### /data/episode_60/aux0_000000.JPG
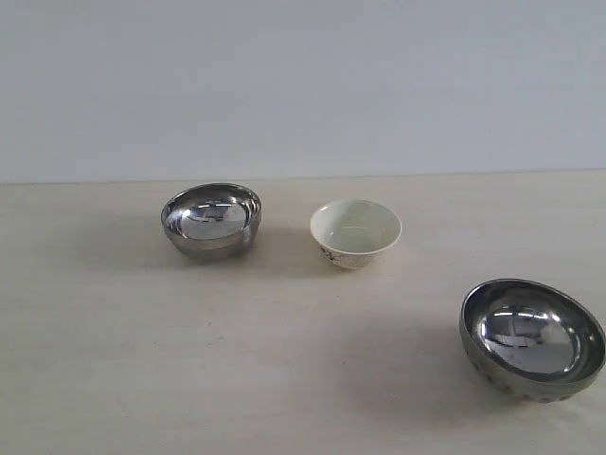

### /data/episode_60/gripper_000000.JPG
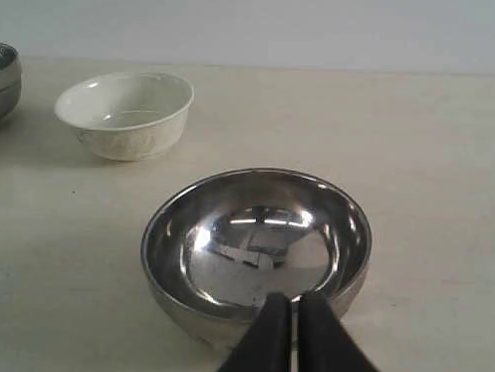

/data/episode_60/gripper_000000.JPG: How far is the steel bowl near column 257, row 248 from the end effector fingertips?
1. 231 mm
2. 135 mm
1.

